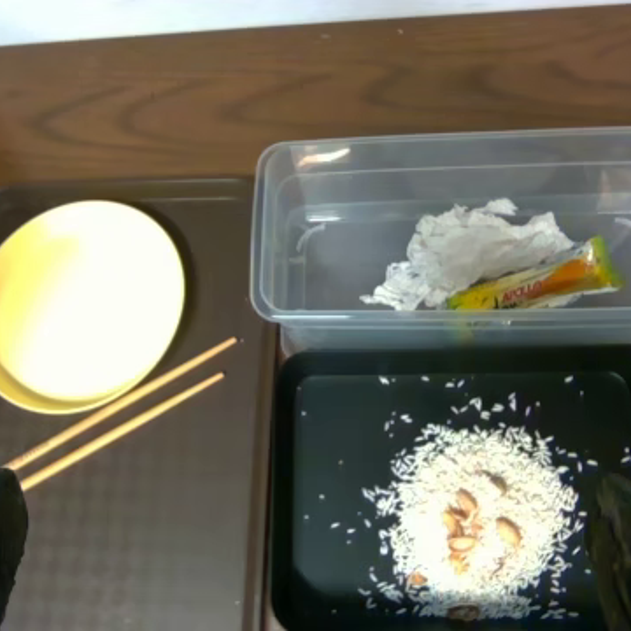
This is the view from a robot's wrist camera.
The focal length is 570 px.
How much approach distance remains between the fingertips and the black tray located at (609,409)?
About 0.274 metres
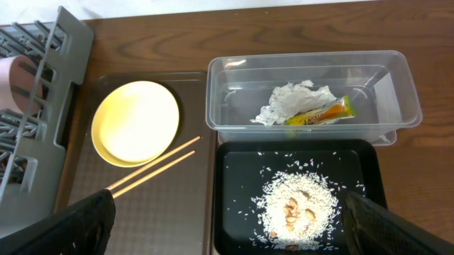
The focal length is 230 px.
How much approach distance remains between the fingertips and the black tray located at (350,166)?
About 0.273 metres
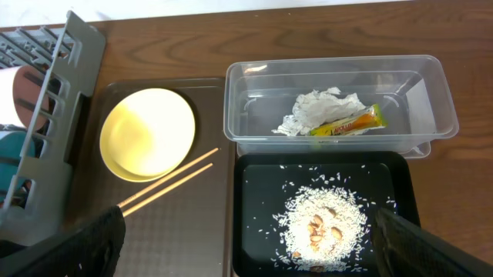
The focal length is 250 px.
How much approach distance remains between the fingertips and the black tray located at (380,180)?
About 0.273 metres
